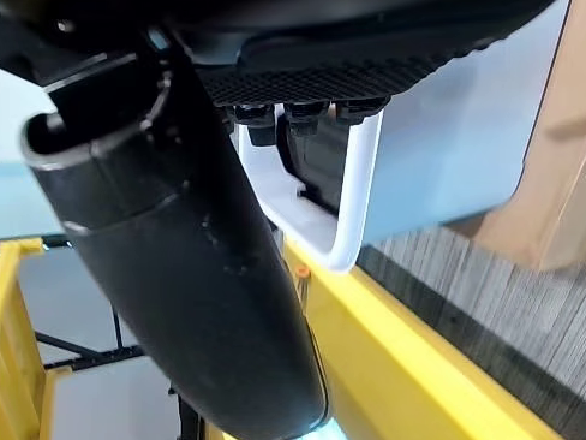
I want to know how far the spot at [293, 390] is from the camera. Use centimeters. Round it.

8 cm.

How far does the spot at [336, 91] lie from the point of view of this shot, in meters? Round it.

0.08 m.

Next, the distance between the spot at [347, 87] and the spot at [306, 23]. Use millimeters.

26 mm.

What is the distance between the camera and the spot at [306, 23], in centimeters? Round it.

5 cm.

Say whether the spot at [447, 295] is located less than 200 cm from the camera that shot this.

Yes.

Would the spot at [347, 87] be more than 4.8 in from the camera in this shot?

No.

